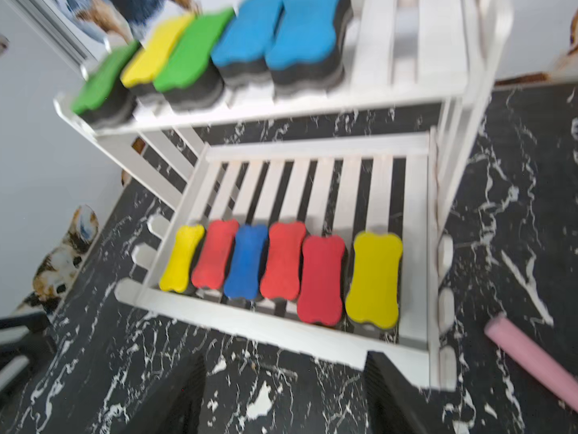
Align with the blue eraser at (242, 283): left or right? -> left
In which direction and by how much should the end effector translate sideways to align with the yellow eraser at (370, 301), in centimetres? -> right by 6.0 centimetres
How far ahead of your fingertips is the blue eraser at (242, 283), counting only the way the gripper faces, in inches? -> around 5.3 inches
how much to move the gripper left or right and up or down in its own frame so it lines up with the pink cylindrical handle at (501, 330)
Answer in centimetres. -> right by 21.3 centimetres and down by 13.3 centimetres
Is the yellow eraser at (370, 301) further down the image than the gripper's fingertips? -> no
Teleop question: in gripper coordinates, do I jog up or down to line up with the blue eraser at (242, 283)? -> down
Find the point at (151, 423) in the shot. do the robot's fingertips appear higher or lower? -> higher
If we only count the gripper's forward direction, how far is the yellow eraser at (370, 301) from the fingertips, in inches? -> around 3.8 inches
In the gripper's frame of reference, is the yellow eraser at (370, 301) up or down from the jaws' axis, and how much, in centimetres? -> down by 6.2 centimetres
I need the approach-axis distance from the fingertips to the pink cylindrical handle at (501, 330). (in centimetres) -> around 13.4 centimetres
